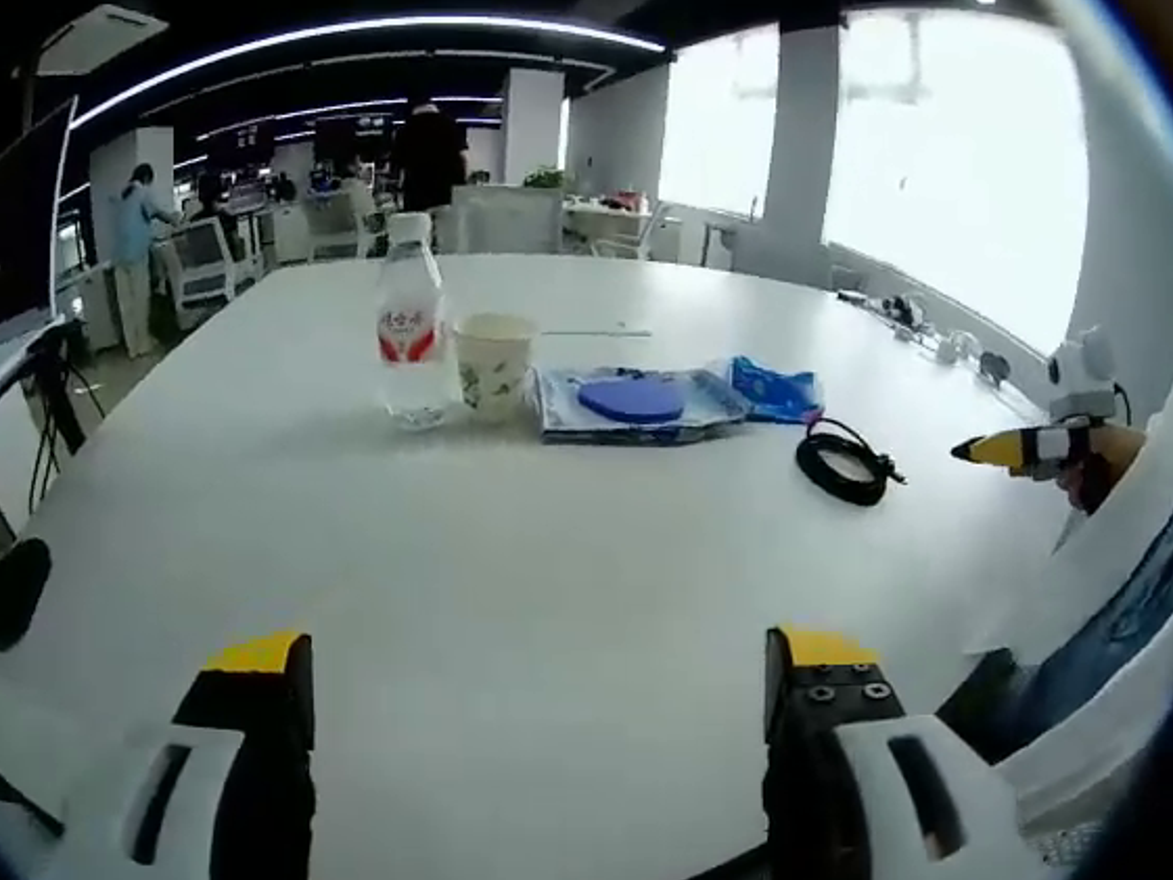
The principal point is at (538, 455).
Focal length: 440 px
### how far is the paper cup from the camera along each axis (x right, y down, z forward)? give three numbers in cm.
[-3.8, -7.8, 33.5]

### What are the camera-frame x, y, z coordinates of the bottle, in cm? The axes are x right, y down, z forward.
[-9.7, -8.3, 31.8]

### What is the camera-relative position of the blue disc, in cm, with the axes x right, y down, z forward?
[8.7, -4.0, 41.3]

